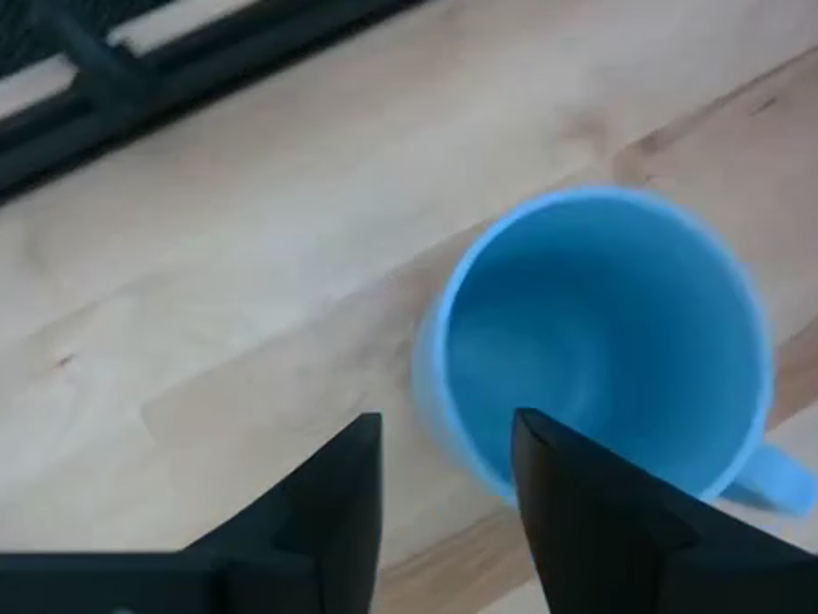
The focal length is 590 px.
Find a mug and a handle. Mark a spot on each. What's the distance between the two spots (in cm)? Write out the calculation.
Mug: pixel (593, 325), depth: about 22.3 cm
Handle: pixel (775, 485), depth: about 15.8 cm
Offset across the image: about 5.2 cm
Depth offset = 22.3 - 15.8 = 6.5 cm
Straight-line distance = sqrt(offset across the image^2 + depth offset^2) = sqrt(5.2^2 + 6.5^2) = 8.3 cm
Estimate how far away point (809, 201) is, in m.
0.255
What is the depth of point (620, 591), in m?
0.066
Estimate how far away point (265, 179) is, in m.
0.236
